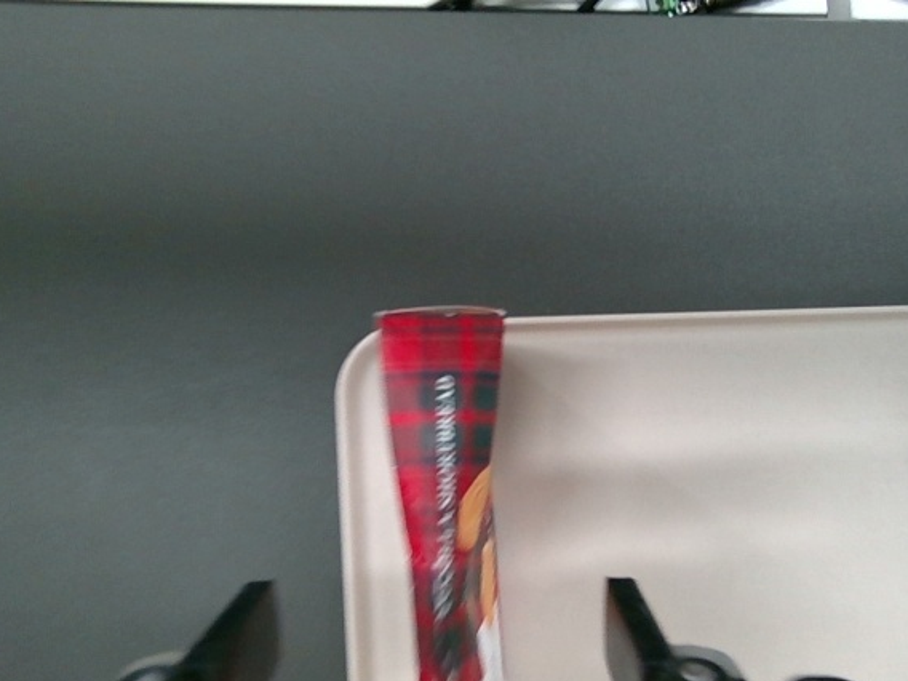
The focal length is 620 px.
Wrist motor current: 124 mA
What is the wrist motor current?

The wrist motor current is 124 mA.

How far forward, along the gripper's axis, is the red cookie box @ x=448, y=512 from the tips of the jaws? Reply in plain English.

Still 2.2 cm.

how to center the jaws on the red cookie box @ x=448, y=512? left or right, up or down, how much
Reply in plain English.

You'd go 0.2 cm to the right and 1.3 cm up.

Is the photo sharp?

No, the photo looks slightly blurry.

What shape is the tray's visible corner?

The tray's visible corner is rounded.

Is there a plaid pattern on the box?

Yes, the box has a plaid pattern.

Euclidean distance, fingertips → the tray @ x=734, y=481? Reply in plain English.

It measures 19.9 cm.

